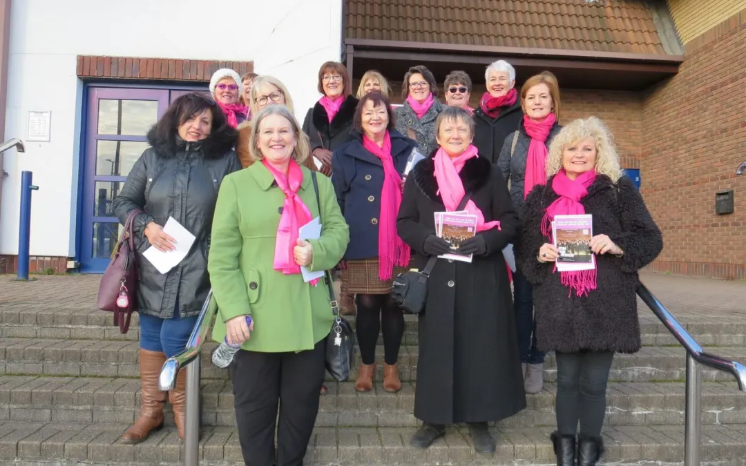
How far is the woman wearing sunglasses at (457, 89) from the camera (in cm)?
385.0
